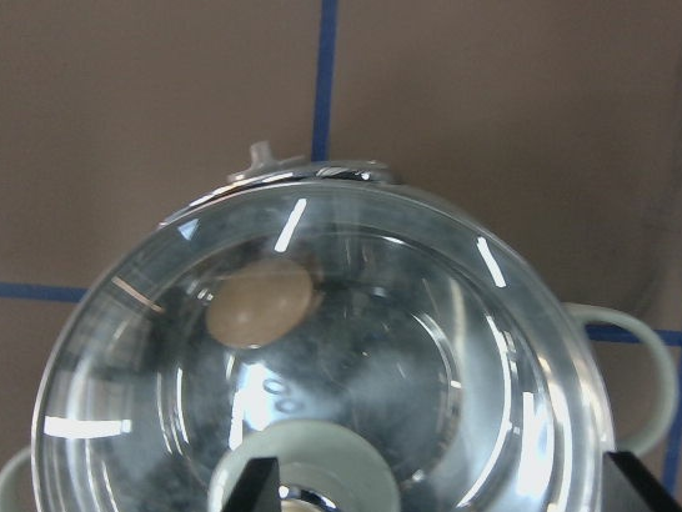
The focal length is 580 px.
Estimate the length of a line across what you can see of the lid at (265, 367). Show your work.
Actual size ≈ 22.3 cm
Opposite edges: (48, 367), (595, 369)
Size in pixels = sqrt((595 - 48)^2 + (369 - 367)^2) = 547 px
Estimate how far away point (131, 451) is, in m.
0.260
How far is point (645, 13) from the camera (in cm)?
33.6
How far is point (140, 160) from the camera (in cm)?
35.9
